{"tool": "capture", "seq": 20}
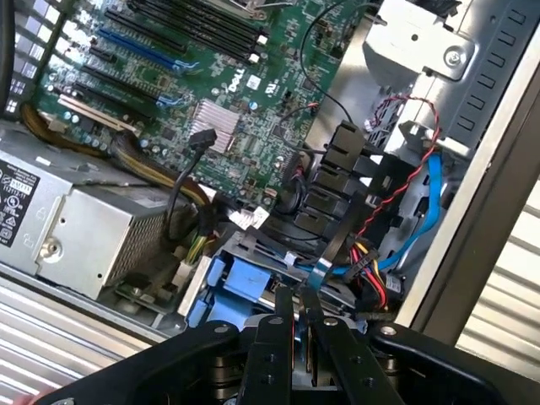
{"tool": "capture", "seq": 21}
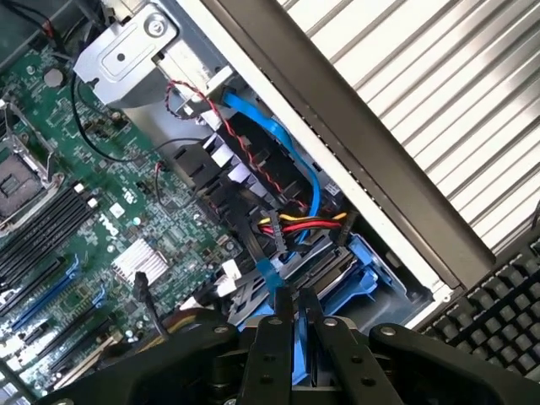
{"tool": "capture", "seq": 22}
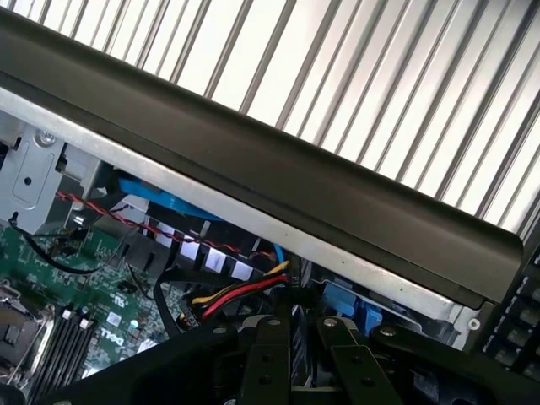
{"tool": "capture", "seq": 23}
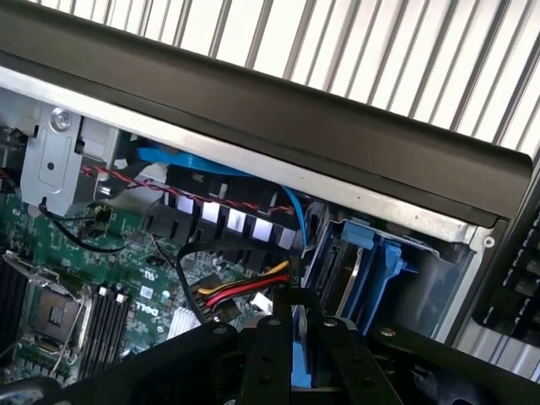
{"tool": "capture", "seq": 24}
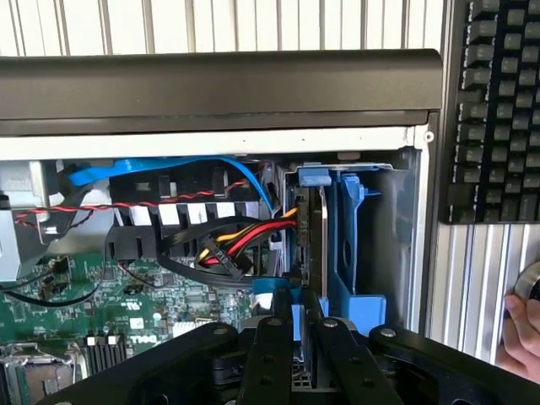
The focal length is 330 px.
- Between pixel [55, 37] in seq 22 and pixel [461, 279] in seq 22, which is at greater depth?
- Pixel [55, 37] in seq 22.
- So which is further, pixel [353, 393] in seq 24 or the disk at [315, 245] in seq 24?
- The disk at [315, 245] in seq 24.
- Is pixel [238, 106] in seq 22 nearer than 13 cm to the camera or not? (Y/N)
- N.
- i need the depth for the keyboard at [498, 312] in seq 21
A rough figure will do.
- 34 cm.
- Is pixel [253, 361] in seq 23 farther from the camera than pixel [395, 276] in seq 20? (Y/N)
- N.
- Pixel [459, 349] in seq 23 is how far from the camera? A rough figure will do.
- 33 cm.
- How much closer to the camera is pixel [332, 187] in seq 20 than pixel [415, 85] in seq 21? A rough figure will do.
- 9 cm.
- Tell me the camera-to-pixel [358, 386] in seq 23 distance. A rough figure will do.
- 7 cm.
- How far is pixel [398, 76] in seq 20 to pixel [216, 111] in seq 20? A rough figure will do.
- 18 cm.
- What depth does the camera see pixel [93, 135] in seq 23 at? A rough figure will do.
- 25 cm.
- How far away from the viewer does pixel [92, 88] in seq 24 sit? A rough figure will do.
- 15 cm.
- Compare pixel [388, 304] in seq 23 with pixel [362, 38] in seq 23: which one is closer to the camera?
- Pixel [388, 304] in seq 23.
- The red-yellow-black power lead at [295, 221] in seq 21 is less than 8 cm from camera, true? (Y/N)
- N.
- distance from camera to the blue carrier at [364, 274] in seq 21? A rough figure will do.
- 24 cm.
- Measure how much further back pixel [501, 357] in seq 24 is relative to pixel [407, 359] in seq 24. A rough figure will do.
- 28 cm.
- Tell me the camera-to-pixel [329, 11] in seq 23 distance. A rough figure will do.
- 31 cm.
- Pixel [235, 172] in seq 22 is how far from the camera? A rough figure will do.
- 15 cm.
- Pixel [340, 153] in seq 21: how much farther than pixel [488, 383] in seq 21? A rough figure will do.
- 12 cm.
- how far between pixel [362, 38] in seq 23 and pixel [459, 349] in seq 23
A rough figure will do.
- 32 cm.
